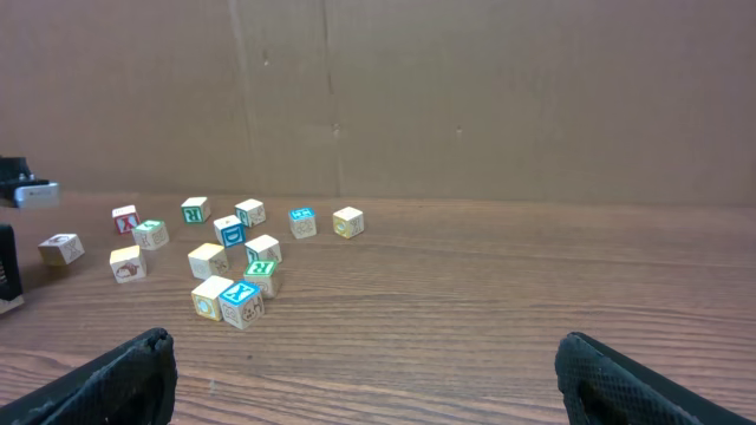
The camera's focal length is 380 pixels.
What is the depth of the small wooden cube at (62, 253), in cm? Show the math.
True size: about 3.8 cm
Edges: (54, 237), (67, 263)
Size in pixels = sqrt((67 - 54)^2 + (263 - 237)^2) = 29 px
Depth = focal length * true size / size in pixels = 380 * 3.8 / 29 = 49.8 cm
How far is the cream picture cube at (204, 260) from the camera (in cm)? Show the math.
True size: about 4.2 cm
Edges: (190, 265), (226, 255)
Size in pixels = sqrt((226 - 190)^2 + (265 - 255)^2) = 37 px
Depth = focal length * true size / size in pixels = 380 * 4.2 / 37 = 43.1 cm
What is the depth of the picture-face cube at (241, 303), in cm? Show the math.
True size: about 4.4 cm
Edges: (223, 318), (259, 291)
Size in pixels = sqrt((259 - 223)^2 + (318 - 291)^2) = 45 px
Depth = focal length * true size / size in pixels = 380 * 4.4 / 45 = 37.2 cm
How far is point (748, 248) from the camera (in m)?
0.47
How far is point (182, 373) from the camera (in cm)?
32.5
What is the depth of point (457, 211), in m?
0.59
